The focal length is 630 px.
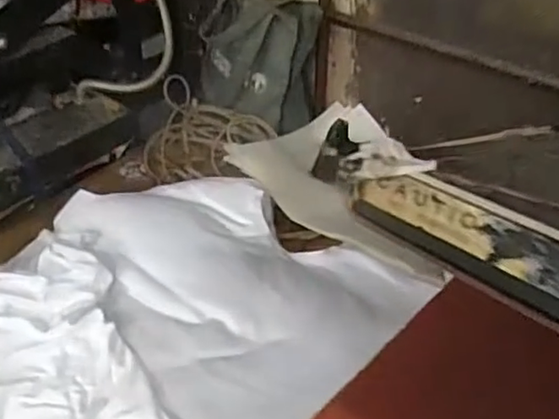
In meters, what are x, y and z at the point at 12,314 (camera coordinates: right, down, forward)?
(-0.348, 0.137, 0.800)

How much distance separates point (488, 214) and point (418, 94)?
84.9 centimetres

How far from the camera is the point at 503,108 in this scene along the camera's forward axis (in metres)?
1.035

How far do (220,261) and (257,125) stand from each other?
38.0 centimetres

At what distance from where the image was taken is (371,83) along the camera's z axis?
1.183m

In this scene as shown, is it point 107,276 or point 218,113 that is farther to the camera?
point 218,113

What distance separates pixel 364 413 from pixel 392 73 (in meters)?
0.778

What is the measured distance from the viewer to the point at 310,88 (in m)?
1.225

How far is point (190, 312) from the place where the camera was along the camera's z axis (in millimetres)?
823

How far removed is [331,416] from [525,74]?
0.686 m

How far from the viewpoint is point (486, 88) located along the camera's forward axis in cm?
104.8

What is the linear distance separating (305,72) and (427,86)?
22.3cm

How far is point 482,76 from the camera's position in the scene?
41.02 inches

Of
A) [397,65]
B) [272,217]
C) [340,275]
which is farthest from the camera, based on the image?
[397,65]

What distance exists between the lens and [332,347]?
76.8 cm

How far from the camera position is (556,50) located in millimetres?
931

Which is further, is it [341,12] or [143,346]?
[341,12]

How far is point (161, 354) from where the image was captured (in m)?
0.769

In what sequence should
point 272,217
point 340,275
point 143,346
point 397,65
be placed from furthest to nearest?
point 397,65
point 272,217
point 340,275
point 143,346

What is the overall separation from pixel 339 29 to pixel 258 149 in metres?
0.277

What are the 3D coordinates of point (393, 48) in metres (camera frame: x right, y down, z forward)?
(0.203, -0.287, 1.127)

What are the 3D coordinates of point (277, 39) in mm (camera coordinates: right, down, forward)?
(-4, -298, 1096)

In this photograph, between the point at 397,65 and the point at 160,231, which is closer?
the point at 160,231
